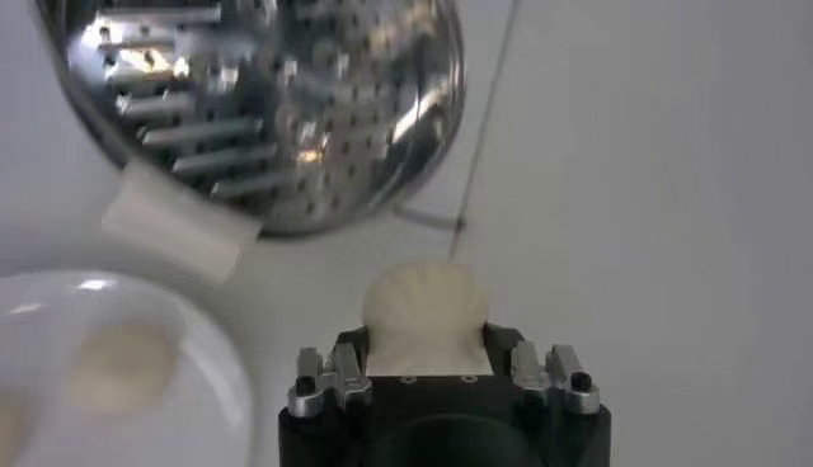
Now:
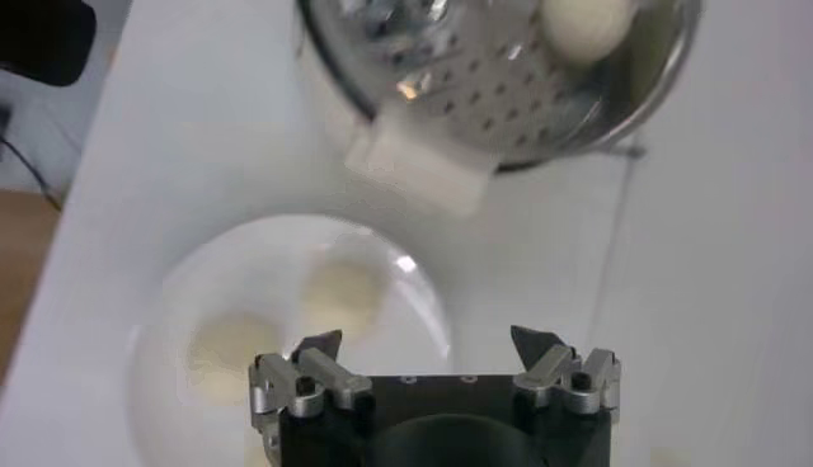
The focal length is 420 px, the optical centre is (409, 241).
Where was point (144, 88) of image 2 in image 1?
out of view
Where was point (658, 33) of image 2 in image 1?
[434, 127]
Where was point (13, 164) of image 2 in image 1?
out of view
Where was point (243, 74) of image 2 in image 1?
[29, 110]
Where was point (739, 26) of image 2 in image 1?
[549, 129]
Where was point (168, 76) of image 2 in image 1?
out of view
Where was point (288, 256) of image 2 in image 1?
[56, 312]
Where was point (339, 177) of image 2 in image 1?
hidden
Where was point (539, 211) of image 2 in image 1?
[360, 276]
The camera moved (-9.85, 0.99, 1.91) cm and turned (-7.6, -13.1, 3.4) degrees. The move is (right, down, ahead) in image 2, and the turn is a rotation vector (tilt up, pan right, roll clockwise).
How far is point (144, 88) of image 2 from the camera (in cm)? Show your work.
In image 1: out of view, so can't triangulate
Depth by eye ≈ 38.7 cm
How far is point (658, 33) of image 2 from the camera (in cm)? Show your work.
In image 1: (434, 127)
Lens distortion: small
Without the rotation = (434, 127) rotated by (7.6, 13.1, -3.4) degrees = (528, 54)
Shift in x = 528 - 658 = -130 px
Pixels from centre = 528 - 409 = 119 px
Depth = (focal length · move right - pixels from centre · move ahead) / shift = (420 · (-9.85) - 119 · 1.91) / (-130) = (-4137 - 227.29) / (-130) = -4364.29 / (-130) = 33.6 cm
